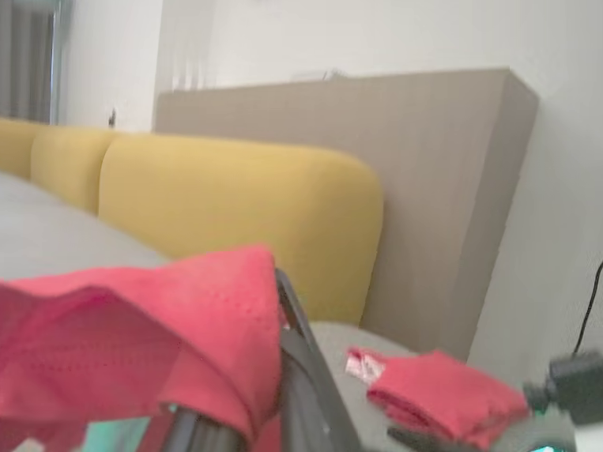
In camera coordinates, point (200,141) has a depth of 43.5 in.
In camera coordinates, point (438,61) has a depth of 47.1 in.
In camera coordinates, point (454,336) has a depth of 38.4 in.
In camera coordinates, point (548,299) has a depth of 39.3 in.
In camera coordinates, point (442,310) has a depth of 36.1 in.
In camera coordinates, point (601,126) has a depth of 37.2 in.
